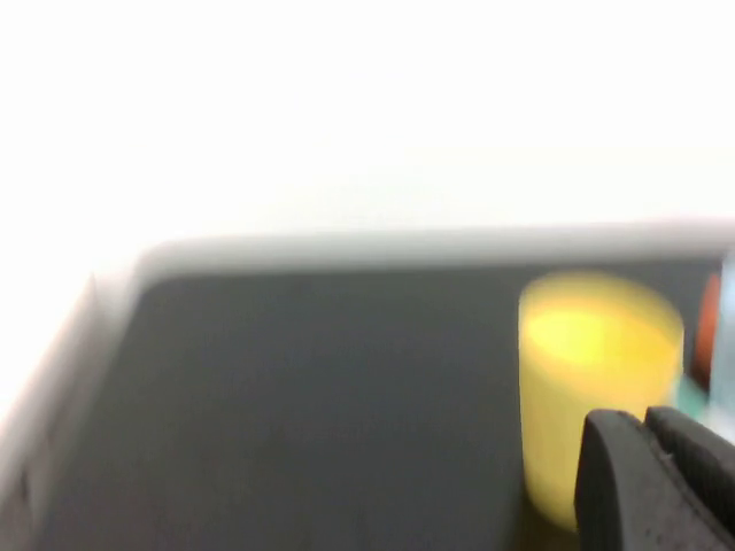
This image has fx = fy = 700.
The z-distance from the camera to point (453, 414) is 45.8 cm.
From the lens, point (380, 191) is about 61.9 cm away.
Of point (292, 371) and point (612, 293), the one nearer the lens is point (292, 371).
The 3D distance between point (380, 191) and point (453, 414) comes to 23.7 cm.
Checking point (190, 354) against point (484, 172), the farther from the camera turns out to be point (484, 172).
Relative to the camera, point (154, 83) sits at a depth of 56.3 cm.
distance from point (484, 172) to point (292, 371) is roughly 25.1 cm
